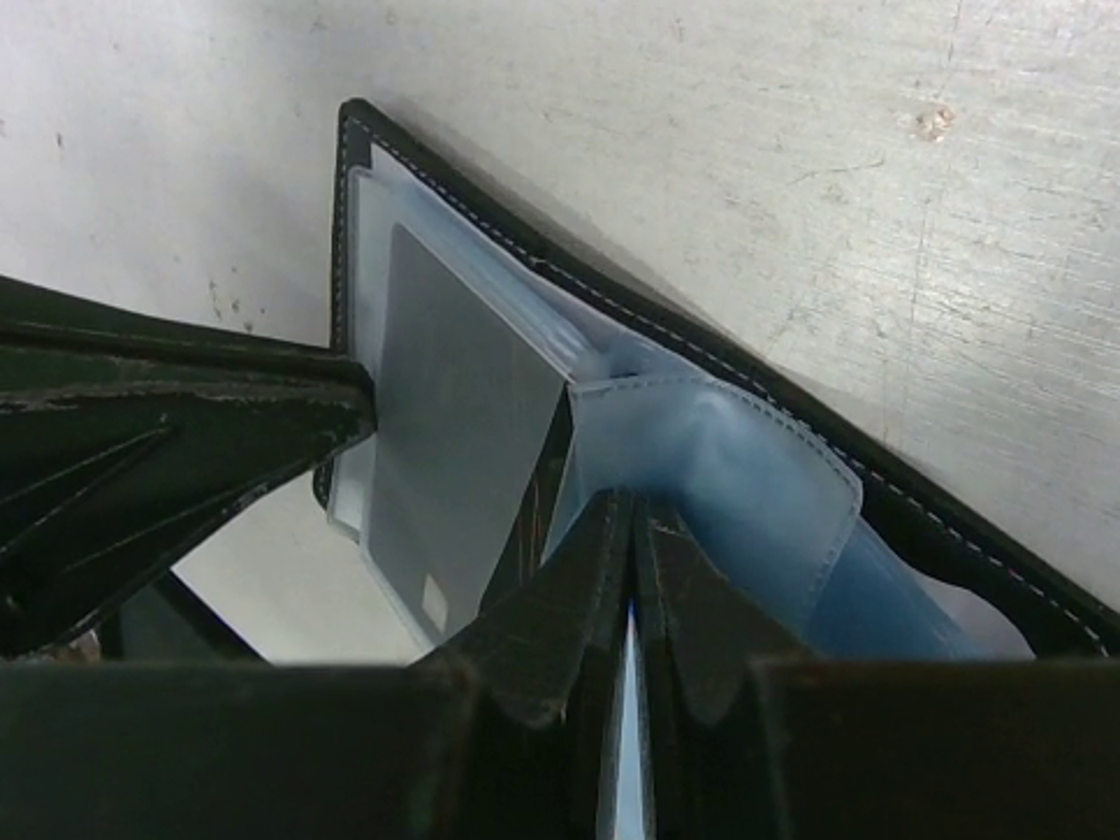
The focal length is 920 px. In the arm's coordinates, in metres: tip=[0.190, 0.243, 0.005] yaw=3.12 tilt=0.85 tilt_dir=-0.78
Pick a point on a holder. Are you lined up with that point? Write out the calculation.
Holder: at (958, 541)
Spot straight below the gripper: (656, 501)
Gap right in the picture ≈ 0.053 m
Gap up in the picture ≈ 0.012 m, ignoring height (the point only appears below the landing spot because of the viewpoint)
Picture right, in the arm's axes = (cos(yaw), sin(yaw)) = (cos(3.12), sin(3.12)) = (-1.000, 0.022)
Picture up, in the arm's axes = (-sin(yaw), cos(yaw)) = (-0.022, -1.000)
Move = gap right × picture right + gap up × picture up = 0.053 × (-1.000, 0.022) + 0.012 × (-0.022, -1.000) = (-0.053, -0.011) m
Target = tip + move = (0.190, 0.243) + (-0.053, -0.011) = (0.137, 0.232) m
Length of the move = √((-0.053)² + (-0.011)²) = 0.054 m
Lined up (within 0.02 m)? 0.054 ≥ 0.02, so no
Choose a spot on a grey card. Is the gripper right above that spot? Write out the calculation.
Grey card: at (453, 414)
Spot straight below the gripper: (656, 501)
Gap right in the picture ≈ -0.040 m
Gap up in the picture ≈ 0.009 m
Picture right, in the arm's axes = (cos(yaw), sin(yaw)) = (cos(3.12), sin(3.12)) = (-1.000, 0.022)
Picture up, in the arm's axes = (-sin(yaw), cos(yaw)) = (-0.022, -1.000)
Move = gap right × picture right + gap up × picture up = -0.040 × (-1.000, 0.022) + 0.009 × (-0.022, -1.000) = (0.040, -0.010) m
Target = tip + move = (0.190, 0.243) + (0.040, -0.010) = (0.230, 0.233) m
Length of the move = √(0.040² + (-0.010)²) = 0.041 m
Lined up (within 0.02 m)? 0.041 ≥ 0.02, so no
